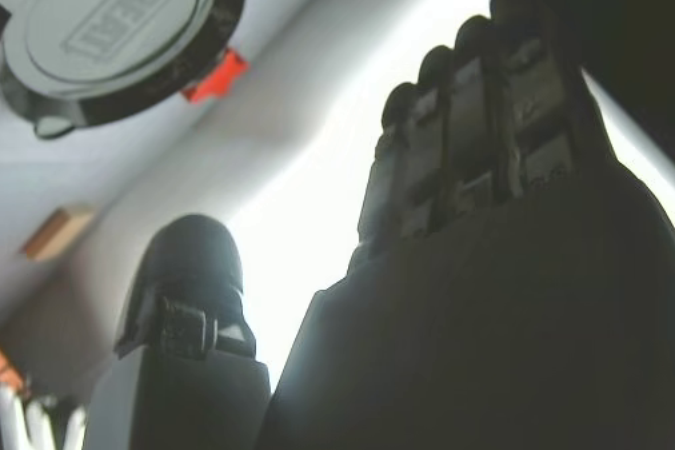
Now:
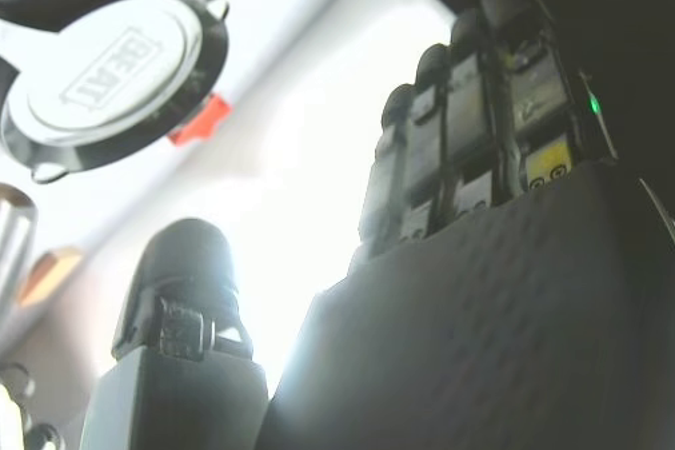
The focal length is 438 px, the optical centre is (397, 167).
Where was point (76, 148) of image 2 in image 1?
[82, 102]
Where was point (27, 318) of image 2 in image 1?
[41, 273]
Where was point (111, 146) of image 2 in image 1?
[120, 101]
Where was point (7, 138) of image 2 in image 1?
[3, 87]
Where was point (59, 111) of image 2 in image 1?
[62, 61]
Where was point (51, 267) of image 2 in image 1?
[62, 224]
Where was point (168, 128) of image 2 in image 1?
[182, 84]
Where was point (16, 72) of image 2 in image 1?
[8, 14]
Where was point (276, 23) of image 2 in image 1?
out of view
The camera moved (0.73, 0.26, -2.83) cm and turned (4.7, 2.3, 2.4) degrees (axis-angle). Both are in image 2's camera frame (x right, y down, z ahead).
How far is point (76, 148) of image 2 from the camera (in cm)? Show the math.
In image 1: (82, 102)
Lens distortion: small
With the camera's turn undone = (82, 102) rotated by (-4.7, -2.3, -2.4) degrees = (55, 151)
Disparity in x = 55 - 76 = -21 px
Pixels from centre = 55 - 397 = -342 px
Depth = (focal length * move right - pixels from centre * move ahead) / disparity = (438 * 0.73 - (-342) * (-2.83)) / (-21) = (319.74 - 967.86) / (-21) = -648.12 / (-21) = 30.9 cm
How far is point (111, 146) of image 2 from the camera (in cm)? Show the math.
In image 1: (120, 101)
Lens distortion: small
With the camera's turn undone = (120, 101) rotated by (-4.7, -2.3, -2.4) degrees = (95, 148)
Disparity in x = 95 - 111 = -16 px
Pixels from centre = 95 - 397 = -302 px
Depth = (focal length * move right - pixels from centre * move ahead) / disparity = (438 * 0.73 - (-302) * (-2.83)) / (-16) = (319.74 - 854.66) / (-16) = -534.92 / (-16) = 33.4 cm
